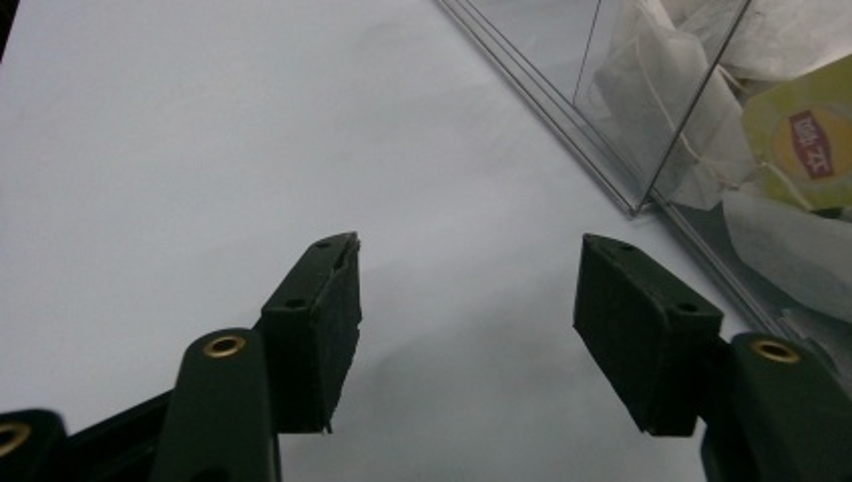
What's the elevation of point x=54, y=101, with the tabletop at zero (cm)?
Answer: 0.0
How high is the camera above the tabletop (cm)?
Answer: 11.4
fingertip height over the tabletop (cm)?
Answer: 1.9
